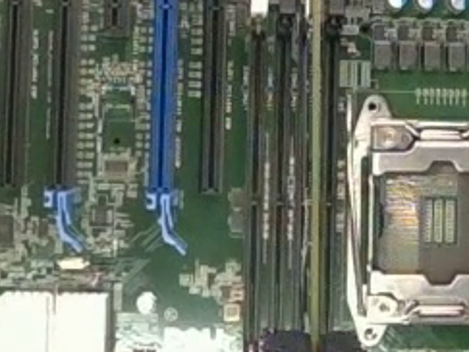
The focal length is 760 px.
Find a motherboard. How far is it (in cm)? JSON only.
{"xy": [207, 113], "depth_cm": 31.6}
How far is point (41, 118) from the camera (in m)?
0.316
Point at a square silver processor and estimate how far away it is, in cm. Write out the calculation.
Pixel: (439, 229)
Endpoints: (443, 122), (443, 322)
Size in the image = 322 − 122 = 200 px
Physical size ≈ 8.2 cm
Distance = focal length × physical size ÷ size in the image = 760 × 8.2 ÷ 200 = 31.2 cm
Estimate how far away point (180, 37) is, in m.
0.319
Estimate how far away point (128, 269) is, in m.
0.315
